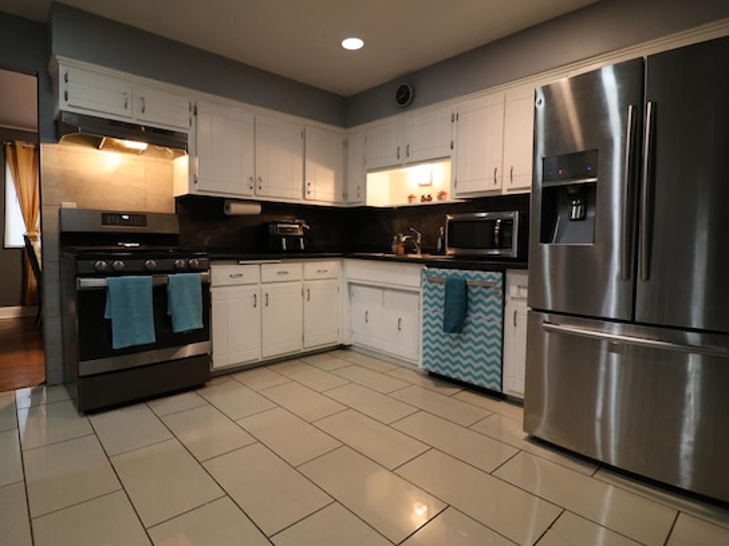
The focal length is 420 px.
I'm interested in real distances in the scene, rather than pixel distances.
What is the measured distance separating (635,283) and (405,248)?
2.32 metres

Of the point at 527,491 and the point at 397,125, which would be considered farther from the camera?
the point at 397,125

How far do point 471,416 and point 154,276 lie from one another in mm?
2147

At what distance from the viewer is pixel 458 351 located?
301 centimetres

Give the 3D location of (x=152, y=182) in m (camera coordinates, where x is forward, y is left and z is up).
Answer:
(3.26, 1.70, 0.72)

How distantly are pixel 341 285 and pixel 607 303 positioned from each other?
233cm

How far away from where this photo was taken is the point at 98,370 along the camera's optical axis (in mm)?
2439

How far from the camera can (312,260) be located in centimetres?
365

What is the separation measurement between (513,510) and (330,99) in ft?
12.2

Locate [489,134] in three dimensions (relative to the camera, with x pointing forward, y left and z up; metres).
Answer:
(3.09, -0.90, 1.01)

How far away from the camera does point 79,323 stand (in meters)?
2.38

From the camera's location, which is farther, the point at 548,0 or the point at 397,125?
the point at 397,125

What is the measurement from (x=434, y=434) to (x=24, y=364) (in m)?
3.36

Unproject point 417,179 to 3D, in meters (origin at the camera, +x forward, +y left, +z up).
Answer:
(3.99, -0.49, 0.88)

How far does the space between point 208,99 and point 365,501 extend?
2961 millimetres

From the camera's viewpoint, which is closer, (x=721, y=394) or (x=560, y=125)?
(x=721, y=394)

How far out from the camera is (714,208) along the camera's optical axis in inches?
67.7

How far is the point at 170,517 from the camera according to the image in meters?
1.55

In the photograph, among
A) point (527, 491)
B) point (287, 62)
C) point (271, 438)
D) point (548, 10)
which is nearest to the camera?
point (527, 491)

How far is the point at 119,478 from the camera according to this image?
1793mm

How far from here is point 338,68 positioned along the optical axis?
140 inches

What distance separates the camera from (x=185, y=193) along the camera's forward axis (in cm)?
319

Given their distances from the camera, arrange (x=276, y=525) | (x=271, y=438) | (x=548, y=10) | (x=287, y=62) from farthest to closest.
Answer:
(x=287, y=62) > (x=548, y=10) > (x=271, y=438) > (x=276, y=525)
